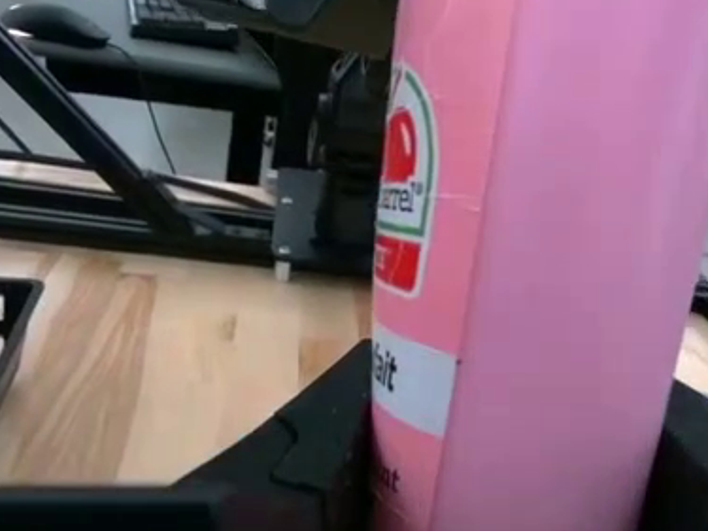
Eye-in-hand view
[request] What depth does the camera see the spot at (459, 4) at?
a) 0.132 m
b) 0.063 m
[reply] b) 0.063 m
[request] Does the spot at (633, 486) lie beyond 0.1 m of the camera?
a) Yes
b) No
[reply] b) No
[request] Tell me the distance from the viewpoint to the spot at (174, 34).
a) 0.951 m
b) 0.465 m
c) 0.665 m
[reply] a) 0.951 m
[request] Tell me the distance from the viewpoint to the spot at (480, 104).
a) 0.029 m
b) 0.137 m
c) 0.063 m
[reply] c) 0.063 m
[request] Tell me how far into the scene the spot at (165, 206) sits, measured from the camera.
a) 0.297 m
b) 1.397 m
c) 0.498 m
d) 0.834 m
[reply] c) 0.498 m
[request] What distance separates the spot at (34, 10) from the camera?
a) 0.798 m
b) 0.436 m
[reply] a) 0.798 m
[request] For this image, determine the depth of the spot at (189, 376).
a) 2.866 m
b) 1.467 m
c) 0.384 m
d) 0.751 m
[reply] c) 0.384 m
